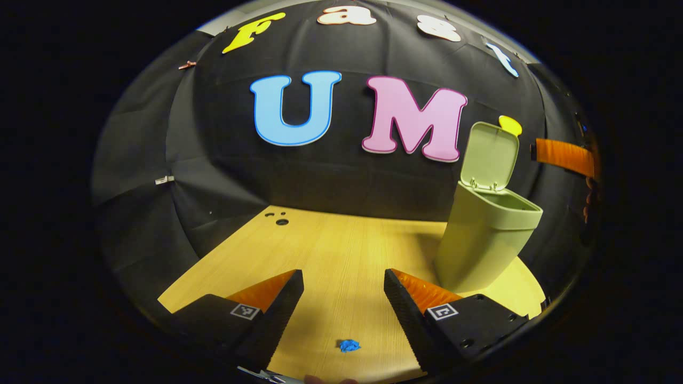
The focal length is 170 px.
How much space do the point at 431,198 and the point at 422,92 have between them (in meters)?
0.368

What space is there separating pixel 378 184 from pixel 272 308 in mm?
457

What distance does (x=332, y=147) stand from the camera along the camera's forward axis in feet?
1.498

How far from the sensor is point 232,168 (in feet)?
1.657

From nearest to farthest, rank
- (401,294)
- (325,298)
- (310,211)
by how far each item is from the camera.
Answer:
(401,294)
(325,298)
(310,211)

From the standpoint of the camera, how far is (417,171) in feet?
1.503

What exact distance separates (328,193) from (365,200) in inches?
4.58

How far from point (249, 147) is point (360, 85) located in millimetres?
394

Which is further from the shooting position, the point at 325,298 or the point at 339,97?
the point at 339,97

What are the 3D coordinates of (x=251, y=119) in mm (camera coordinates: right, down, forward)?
(-278, -264, 425)

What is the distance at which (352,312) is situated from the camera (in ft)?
0.792

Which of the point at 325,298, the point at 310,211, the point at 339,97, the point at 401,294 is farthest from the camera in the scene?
the point at 310,211

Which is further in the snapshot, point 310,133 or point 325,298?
point 310,133

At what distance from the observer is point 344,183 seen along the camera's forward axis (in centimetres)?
50.5

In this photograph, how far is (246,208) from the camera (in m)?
0.555

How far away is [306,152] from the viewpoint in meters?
0.470

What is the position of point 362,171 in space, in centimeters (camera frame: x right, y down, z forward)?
(5.9, -7.7, 48.1)

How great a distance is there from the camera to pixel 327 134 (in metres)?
0.438

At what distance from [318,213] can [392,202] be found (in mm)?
244

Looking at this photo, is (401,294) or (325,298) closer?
(401,294)

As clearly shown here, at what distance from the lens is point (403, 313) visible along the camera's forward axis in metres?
0.086

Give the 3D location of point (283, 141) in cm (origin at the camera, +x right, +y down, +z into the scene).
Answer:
(-16.6, -17.5, 45.0)

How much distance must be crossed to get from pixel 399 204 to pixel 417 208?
0.066 m
